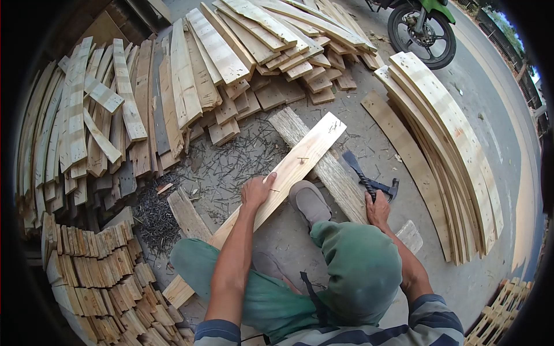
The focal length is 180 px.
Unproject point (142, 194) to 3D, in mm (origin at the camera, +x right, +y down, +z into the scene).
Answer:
(-702, 103, 658)

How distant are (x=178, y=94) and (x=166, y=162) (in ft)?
0.978

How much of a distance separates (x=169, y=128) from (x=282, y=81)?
1.827 ft

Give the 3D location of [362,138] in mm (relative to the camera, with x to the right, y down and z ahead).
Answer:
(341, -155, 715)

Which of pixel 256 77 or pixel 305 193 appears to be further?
pixel 256 77

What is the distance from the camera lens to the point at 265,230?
64.8 cm

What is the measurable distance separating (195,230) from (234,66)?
0.603 meters

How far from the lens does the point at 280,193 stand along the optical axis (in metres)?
0.559

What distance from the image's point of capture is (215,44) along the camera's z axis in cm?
58.8

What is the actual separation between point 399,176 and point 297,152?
0.500 meters

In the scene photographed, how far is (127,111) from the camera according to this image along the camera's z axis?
21.77 inches

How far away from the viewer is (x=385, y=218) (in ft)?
1.677

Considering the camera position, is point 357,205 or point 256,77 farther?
point 256,77

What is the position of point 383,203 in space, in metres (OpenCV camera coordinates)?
(0.323, 0.096, 0.510)

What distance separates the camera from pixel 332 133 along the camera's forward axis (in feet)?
1.968

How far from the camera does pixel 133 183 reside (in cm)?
59.5

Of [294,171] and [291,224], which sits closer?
[294,171]

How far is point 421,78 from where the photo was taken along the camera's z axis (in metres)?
0.472

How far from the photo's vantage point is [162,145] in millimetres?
661

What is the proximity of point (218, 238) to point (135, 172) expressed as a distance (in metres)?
0.479

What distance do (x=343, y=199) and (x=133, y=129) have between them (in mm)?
908
